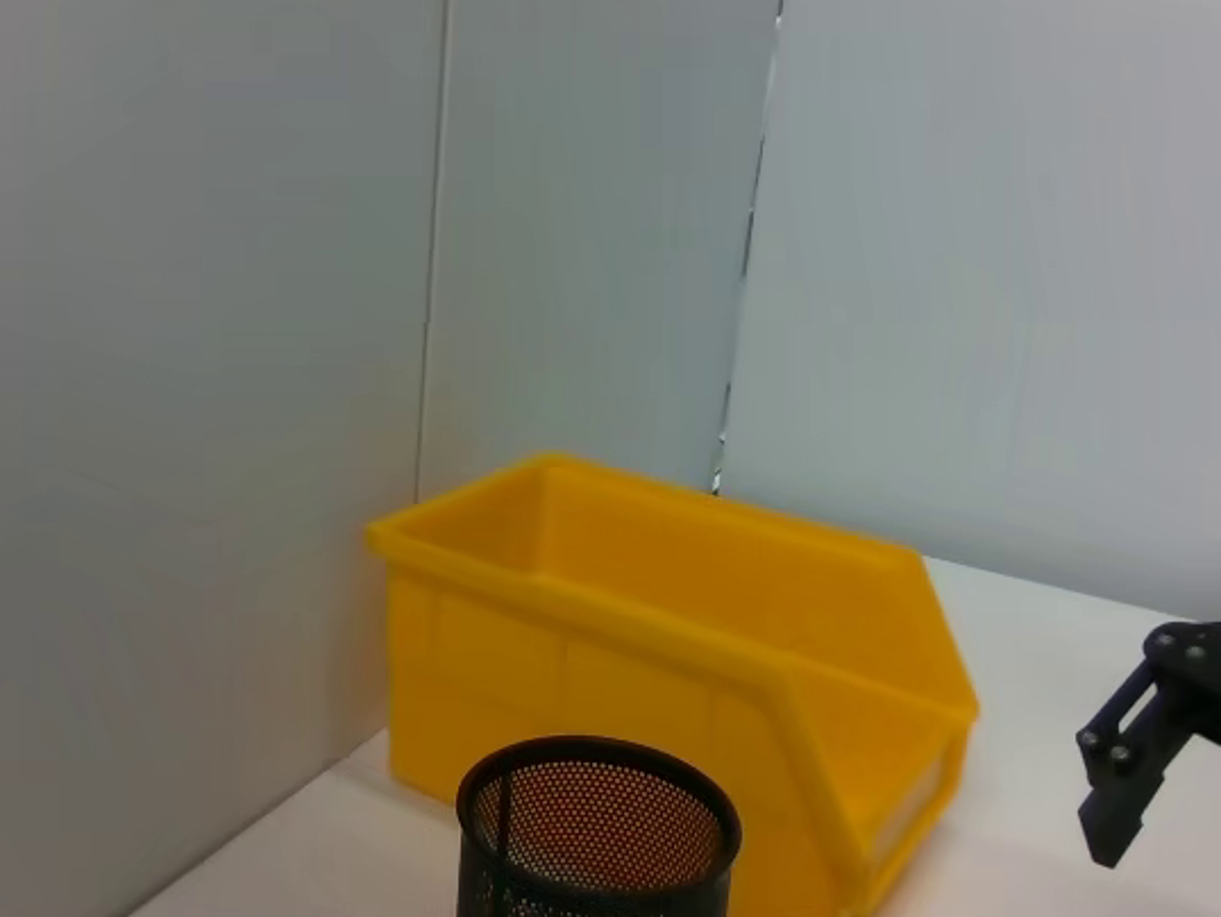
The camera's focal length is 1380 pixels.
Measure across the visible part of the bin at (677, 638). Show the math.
Actual span ≈ 24.2 cm
Opposite edges: (386, 628), (957, 784)
Span in pixels = √((957 − 386)² + (784 − 628)²) = 592 px
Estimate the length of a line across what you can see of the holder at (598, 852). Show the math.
Actual span ≈ 7.7 cm
Opposite edges: (461, 855), (736, 855)
Span in pixels = 736 − 461 = 275 px
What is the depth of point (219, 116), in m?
0.461
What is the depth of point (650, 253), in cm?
80.1
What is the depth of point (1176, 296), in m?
0.824
